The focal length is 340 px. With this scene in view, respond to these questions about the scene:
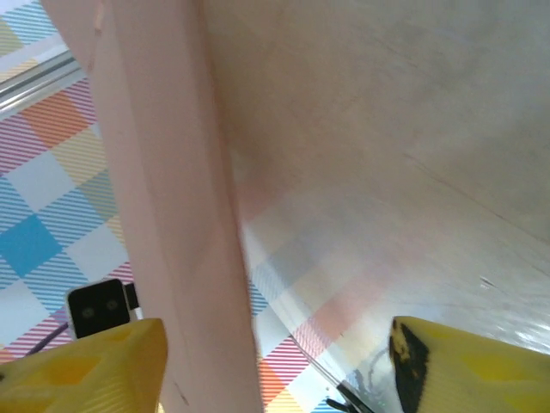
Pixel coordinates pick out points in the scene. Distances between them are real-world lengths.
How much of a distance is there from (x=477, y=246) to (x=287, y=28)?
0.09 meters

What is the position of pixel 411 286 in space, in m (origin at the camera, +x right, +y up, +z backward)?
(0.062, -0.035, -0.149)

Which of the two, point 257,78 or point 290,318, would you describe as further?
point 290,318

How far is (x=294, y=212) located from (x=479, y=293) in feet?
0.39

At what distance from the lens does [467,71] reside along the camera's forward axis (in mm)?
71

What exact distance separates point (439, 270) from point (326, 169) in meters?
0.06

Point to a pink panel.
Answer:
[163, 215]

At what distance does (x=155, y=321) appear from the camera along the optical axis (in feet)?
0.29

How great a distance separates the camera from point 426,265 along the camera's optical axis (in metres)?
0.13

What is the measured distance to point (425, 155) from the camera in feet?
0.31

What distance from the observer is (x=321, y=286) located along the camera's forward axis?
10.72 inches

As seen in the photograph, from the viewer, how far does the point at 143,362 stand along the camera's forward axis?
81 mm

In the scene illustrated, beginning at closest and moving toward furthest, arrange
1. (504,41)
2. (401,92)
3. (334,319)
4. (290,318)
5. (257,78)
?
(504,41) < (401,92) < (257,78) < (334,319) < (290,318)

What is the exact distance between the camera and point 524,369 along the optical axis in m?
0.07

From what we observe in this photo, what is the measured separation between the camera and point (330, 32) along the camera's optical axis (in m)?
0.10

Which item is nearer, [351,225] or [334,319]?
[351,225]

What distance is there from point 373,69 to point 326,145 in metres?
0.05

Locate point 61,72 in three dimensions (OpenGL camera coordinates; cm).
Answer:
(-40.7, 26.2, -64.9)
